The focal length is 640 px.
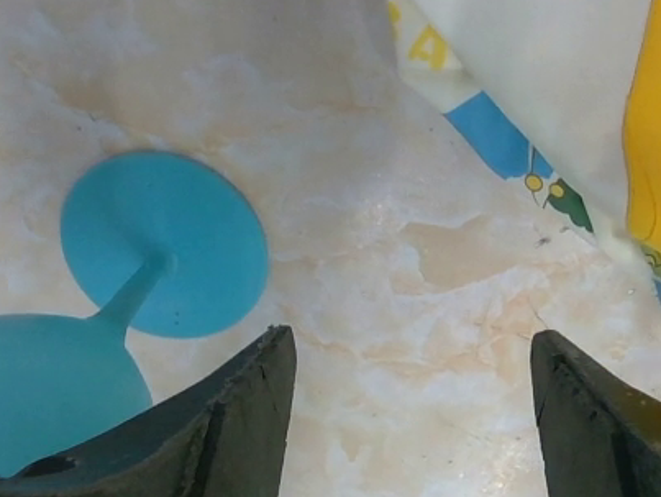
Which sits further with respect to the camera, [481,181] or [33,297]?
[33,297]

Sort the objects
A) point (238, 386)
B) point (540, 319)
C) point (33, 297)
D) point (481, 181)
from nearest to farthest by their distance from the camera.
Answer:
point (238, 386) → point (481, 181) → point (540, 319) → point (33, 297)

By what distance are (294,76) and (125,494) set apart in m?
0.162

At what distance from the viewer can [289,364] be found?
0.149 m

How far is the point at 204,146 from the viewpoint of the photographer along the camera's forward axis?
8.75 inches

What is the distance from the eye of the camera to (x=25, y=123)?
226 mm

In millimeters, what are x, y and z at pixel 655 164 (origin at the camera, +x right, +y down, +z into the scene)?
(87, -23, 163)

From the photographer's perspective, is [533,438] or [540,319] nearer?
[540,319]

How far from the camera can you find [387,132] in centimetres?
21.2

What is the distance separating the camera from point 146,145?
224mm

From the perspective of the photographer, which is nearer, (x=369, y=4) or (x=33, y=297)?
(x=369, y=4)

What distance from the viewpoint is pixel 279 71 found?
20.8 cm

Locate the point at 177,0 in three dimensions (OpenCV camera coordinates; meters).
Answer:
(-0.046, -0.075, 0.202)

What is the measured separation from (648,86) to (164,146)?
15.3 cm

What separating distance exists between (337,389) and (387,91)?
0.123m

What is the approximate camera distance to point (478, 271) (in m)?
0.231

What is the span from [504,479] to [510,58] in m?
0.193

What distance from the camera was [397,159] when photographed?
0.216 meters

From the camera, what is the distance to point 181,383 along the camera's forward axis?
27.1 cm

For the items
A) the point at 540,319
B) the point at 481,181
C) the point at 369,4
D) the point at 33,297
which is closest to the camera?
the point at 369,4

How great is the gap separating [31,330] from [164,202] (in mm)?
99

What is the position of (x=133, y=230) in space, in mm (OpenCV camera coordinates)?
(-68, -6, 234)

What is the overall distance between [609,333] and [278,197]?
0.136 metres
